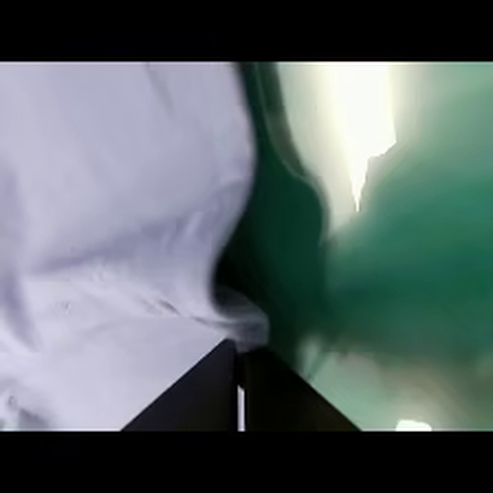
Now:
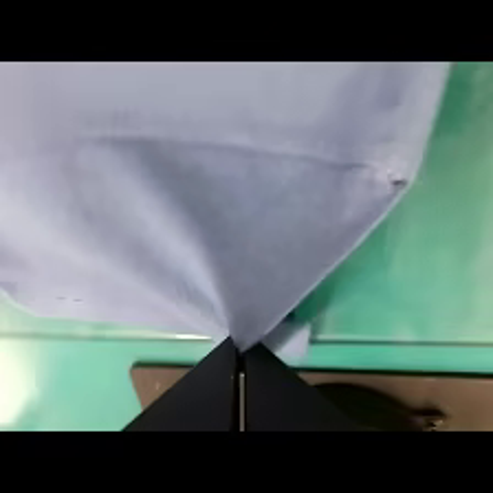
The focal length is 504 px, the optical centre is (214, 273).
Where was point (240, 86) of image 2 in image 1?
out of view
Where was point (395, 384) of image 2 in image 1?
out of view
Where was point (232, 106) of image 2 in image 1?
out of view
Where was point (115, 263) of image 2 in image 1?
out of view
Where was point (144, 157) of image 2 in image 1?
out of view
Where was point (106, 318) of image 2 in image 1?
out of view
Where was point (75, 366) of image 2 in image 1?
out of view
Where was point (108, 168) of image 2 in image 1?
out of view
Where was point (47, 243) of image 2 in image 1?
out of view
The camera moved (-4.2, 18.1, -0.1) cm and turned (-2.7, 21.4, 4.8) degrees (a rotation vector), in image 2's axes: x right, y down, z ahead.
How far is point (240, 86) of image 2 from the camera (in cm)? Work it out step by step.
Same point in image 1: out of view, so can't triangulate
Depth by eye ≈ 22.3 cm
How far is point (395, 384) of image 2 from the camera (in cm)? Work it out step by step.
Same point in image 1: out of view, so can't triangulate
Depth by eye ≈ 28.8 cm
